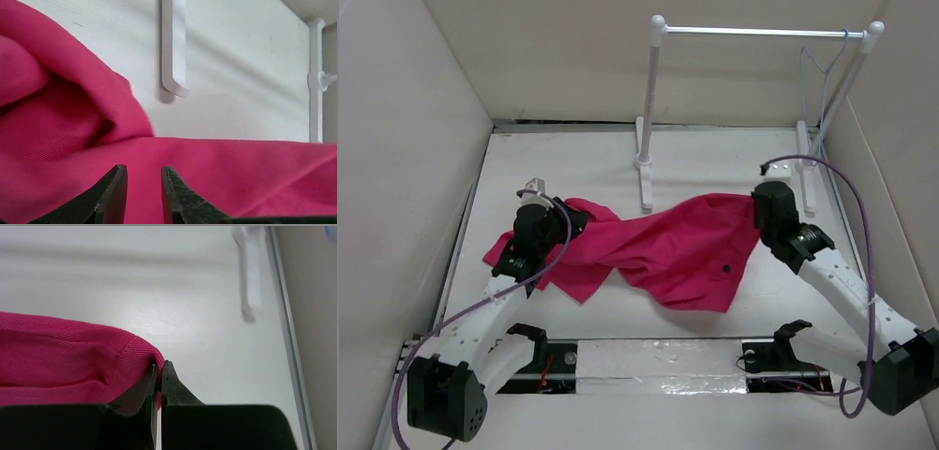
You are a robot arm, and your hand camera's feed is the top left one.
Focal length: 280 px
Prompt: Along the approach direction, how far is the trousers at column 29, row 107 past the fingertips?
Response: 7.9 centimetres forward.

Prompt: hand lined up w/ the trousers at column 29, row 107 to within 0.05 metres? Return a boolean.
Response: false

